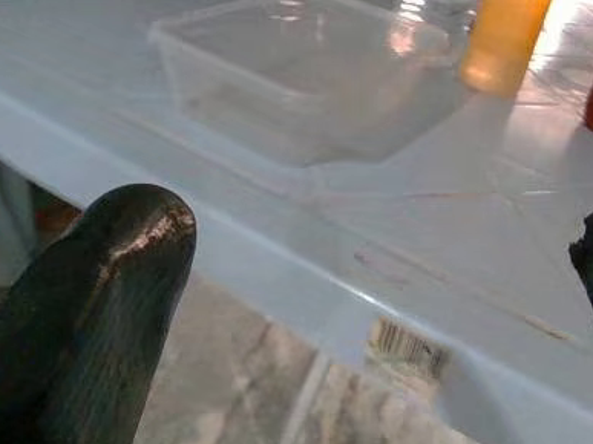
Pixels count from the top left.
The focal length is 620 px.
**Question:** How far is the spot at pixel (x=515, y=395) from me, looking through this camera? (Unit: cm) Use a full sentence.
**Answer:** From where the picture was taken, the spot at pixel (x=515, y=395) is about 20.8 cm away.

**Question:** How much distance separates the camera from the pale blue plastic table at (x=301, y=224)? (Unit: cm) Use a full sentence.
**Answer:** Seen from the camera, the pale blue plastic table at (x=301, y=224) lies at a depth of 26.6 cm.

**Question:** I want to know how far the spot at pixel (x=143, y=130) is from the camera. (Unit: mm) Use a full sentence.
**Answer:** The spot at pixel (x=143, y=130) has a depth from the camera of 316 mm.

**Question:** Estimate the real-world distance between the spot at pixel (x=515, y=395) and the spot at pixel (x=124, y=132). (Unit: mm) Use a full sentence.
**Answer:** Measured point to point, the spot at pixel (x=515, y=395) and the spot at pixel (x=124, y=132) are 216 mm apart.

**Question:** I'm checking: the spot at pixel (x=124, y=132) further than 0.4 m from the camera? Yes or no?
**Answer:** no

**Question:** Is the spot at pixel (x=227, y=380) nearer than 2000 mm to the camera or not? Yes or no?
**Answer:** yes

